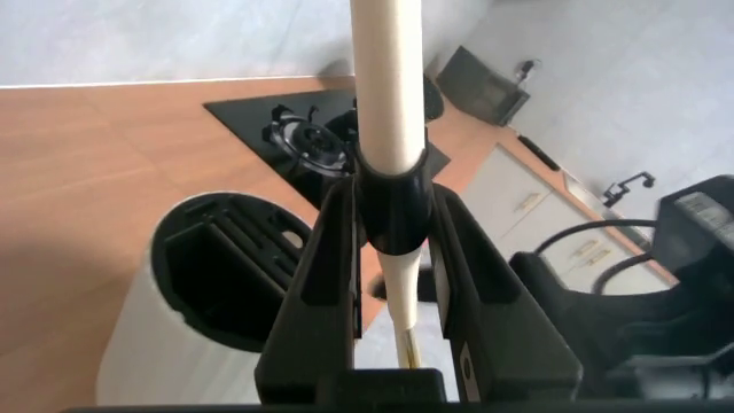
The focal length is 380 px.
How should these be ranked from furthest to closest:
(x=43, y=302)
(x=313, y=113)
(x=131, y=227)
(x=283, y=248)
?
1. (x=313, y=113)
2. (x=131, y=227)
3. (x=43, y=302)
4. (x=283, y=248)

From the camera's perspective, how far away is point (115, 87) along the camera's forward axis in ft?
1.960

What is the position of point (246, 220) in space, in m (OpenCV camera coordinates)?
(-0.093, 0.007, 0.293)

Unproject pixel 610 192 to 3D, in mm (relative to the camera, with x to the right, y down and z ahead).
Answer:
(1106, -89, 1674)

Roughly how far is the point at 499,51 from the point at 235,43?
4.476 feet

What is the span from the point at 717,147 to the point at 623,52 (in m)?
0.528

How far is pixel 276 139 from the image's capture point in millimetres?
730

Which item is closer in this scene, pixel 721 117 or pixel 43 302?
pixel 43 302

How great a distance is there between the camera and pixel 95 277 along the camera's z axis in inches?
15.61

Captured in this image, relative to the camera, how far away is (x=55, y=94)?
1.741ft

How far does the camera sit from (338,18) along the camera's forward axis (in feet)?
2.954

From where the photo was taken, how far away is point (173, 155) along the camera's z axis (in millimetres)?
580

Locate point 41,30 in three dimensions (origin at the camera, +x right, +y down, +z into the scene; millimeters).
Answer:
(-419, -235, 481)

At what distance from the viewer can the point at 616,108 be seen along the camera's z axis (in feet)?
5.164

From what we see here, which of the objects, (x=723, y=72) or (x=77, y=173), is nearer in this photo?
(x=77, y=173)

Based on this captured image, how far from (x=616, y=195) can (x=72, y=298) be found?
192.8cm

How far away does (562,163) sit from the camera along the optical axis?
1732 mm

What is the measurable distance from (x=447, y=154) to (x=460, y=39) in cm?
80.8

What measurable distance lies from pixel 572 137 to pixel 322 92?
1.257 m

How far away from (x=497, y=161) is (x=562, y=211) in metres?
0.341

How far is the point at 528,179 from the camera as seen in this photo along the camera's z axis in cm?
158.9

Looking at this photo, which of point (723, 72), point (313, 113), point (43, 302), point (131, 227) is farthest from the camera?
point (723, 72)

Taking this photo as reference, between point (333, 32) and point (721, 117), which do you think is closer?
point (333, 32)
